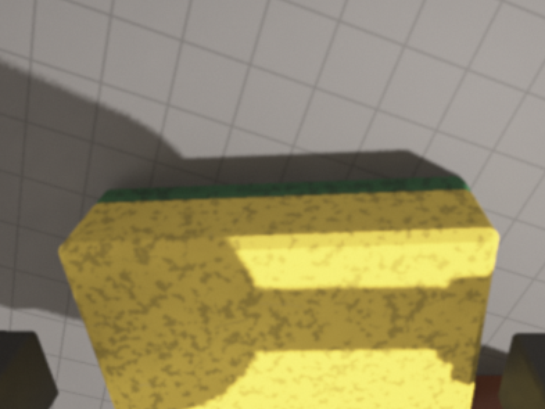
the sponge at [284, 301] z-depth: 4.0 in
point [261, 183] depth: 4.5 in
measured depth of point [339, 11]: 3.8 in
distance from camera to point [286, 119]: 4.3 in
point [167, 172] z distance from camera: 4.6 in
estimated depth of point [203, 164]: 4.5 in
